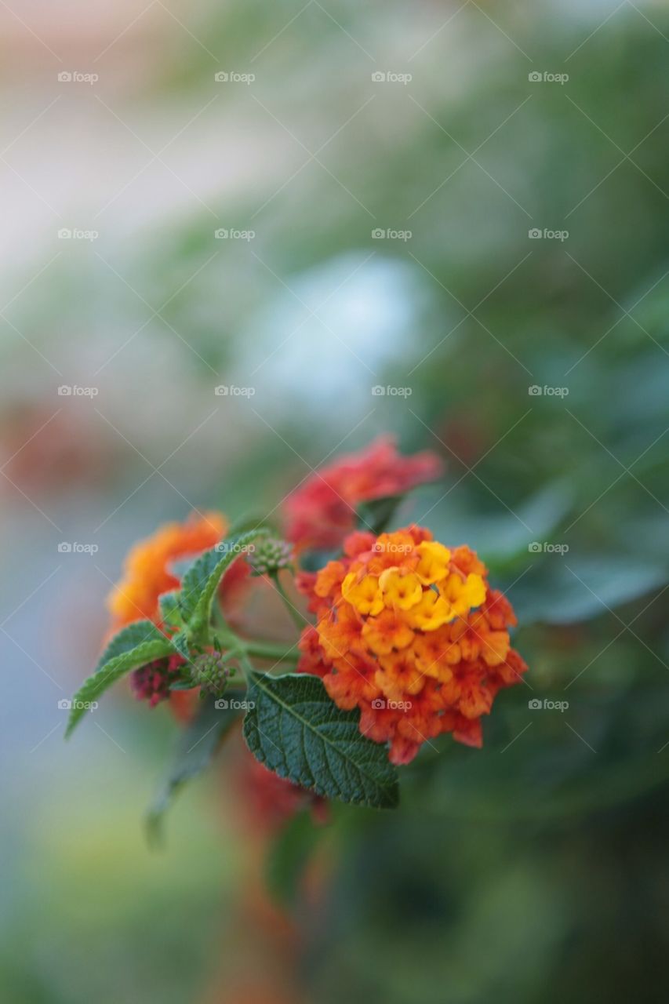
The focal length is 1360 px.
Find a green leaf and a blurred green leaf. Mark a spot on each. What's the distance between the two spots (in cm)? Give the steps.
Green leaf: pixel (582, 587), depth ≈ 27.6 cm
Blurred green leaf: pixel (190, 758), depth ≈ 25.0 cm
Offset across the image ≈ 8.2 cm
Depth offset = 27.6 - 25.0 = 2.6 cm
Distance = √(offset across the image² + depth offset²) = √(8.2² + 2.6²) = 8.6 cm
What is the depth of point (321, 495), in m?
0.28
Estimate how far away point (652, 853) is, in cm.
33.9
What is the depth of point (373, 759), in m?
0.23
